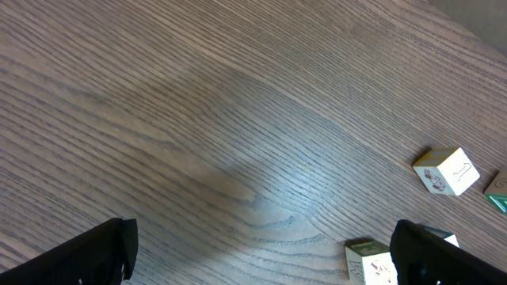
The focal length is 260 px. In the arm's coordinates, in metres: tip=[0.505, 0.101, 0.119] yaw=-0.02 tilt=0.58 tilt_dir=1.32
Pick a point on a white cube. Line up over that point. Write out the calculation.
White cube: pixel (444, 169)
Going straight down, the gripper lands at: (231, 198)
Offset right in the picture ≈ 0.175 m
Offset up in the picture ≈ 0.028 m
Picture right, in the arm's axes = (cos(yaw), sin(yaw)) = (cos(-0.02), sin(-0.02)) = (1.000, -0.020)
Picture up, in the arm's axes = (-sin(yaw), cos(yaw)) = (0.020, 1.000)
Move = offset right × picture right + offset up × picture up = 0.175 × (1.000, -0.020) + 0.028 × (0.020, 1.000) = (0.176, 0.025) m
Goal = tip + move = (0.505, 0.101) + (0.176, 0.025) = (0.681, 0.126) m
Length of the move = √(0.176² + 0.025²) = 0.178 m
Lined up before the move (within 0.02 m)? 0.178 ≥ 0.02, so no
